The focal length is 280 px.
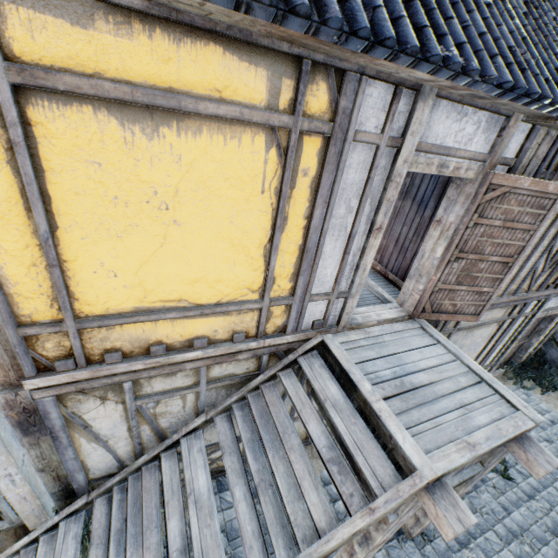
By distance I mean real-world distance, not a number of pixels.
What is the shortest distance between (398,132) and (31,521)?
6.56 meters

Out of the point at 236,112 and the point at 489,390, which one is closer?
the point at 236,112

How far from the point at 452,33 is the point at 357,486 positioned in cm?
366

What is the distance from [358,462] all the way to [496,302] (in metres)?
4.61

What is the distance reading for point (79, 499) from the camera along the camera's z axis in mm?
3543

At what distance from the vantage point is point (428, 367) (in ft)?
11.5

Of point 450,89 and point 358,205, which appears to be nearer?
point 450,89

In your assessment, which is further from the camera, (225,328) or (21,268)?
(225,328)

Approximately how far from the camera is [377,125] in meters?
2.50

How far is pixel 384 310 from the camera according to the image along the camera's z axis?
14.2 ft

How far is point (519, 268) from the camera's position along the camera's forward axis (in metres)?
5.07

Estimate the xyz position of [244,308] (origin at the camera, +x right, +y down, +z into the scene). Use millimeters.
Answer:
(-372, 316, 3016)

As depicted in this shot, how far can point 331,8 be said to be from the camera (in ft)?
4.57

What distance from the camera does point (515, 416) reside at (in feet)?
10.00

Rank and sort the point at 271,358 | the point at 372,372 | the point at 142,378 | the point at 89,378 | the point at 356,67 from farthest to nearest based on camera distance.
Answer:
1. the point at 271,358
2. the point at 372,372
3. the point at 142,378
4. the point at 89,378
5. the point at 356,67

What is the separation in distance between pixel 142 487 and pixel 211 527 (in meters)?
1.09

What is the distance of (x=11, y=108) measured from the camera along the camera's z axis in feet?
5.13

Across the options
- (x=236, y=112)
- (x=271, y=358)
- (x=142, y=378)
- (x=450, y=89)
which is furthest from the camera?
(x=271, y=358)

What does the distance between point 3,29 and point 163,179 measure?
1.01m

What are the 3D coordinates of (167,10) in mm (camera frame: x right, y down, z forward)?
(-632, -1524, 1586)

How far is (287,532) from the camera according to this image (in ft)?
8.35

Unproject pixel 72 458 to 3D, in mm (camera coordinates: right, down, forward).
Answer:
(-2346, 2038, 3174)

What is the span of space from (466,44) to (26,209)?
3155 mm
